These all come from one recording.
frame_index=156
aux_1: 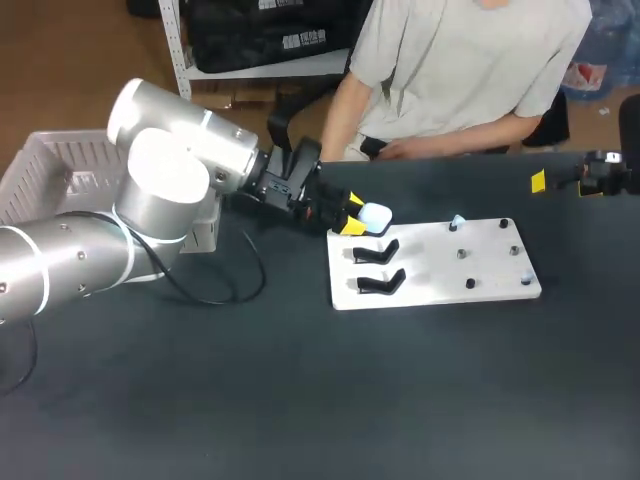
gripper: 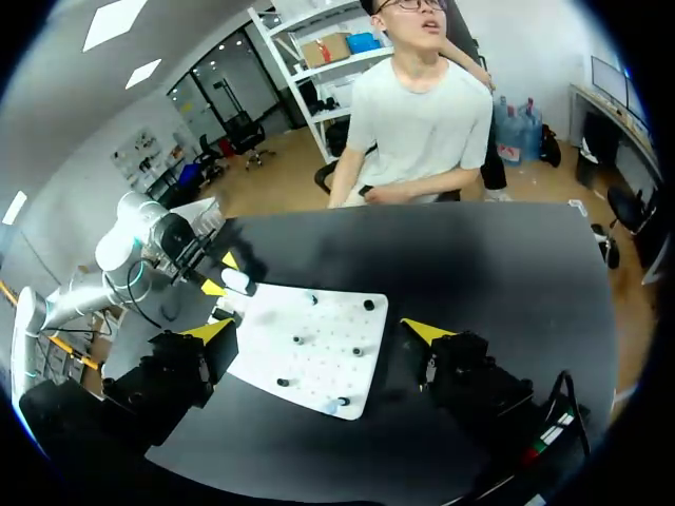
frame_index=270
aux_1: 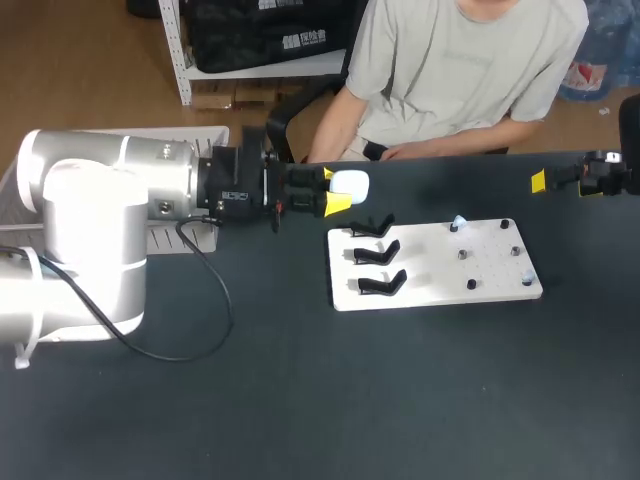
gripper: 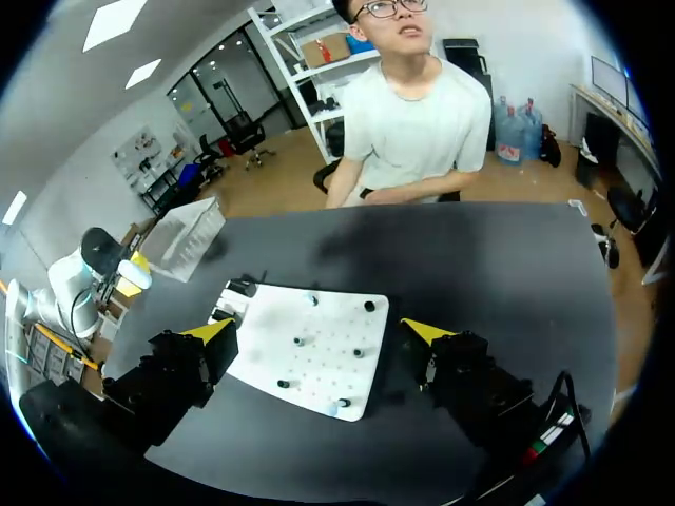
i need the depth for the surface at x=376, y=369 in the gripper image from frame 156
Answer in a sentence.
From where the picture was taken, the surface at x=376, y=369 in the gripper image from frame 156 is about 0.22 m away.

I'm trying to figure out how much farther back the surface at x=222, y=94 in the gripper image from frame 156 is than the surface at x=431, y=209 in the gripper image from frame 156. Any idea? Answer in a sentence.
Relative to the surface at x=431, y=209 in the gripper image from frame 156, the surface at x=222, y=94 in the gripper image from frame 156 is further back by 3.32 m.

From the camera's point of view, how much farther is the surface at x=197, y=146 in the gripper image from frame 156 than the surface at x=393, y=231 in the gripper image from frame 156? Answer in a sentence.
The range offset of the surface at x=197, y=146 in the gripper image from frame 156 beyond the surface at x=393, y=231 in the gripper image from frame 156 is 3.91 m.

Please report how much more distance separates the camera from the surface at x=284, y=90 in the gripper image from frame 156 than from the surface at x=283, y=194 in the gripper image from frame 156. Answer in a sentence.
The additional distance from the camera to the surface at x=284, y=90 in the gripper image from frame 156, beyond the surface at x=283, y=194 in the gripper image from frame 156, is 0.98 m.

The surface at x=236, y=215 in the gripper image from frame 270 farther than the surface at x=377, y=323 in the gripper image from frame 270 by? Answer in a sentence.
With the surface at x=377, y=323 in the gripper image from frame 270 set to zero depth, the surface at x=236, y=215 in the gripper image from frame 270 sits at 2.07 m.

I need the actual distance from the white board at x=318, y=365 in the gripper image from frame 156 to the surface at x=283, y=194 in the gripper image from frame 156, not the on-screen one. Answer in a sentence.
The vector from the white board at x=318, y=365 in the gripper image from frame 156 to the surface at x=283, y=194 in the gripper image from frame 156 has a length of 2.11 m.

